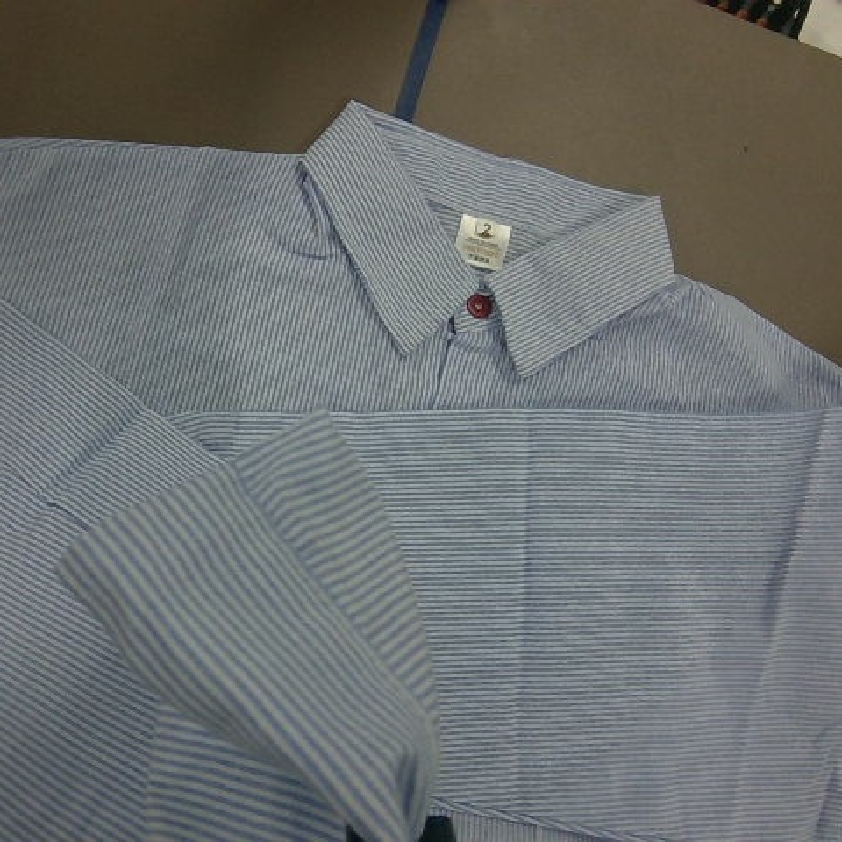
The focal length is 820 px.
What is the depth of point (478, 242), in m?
0.40
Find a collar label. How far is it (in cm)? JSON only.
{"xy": [485, 237], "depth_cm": 40.3}
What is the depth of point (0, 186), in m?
0.37
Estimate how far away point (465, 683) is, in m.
0.36
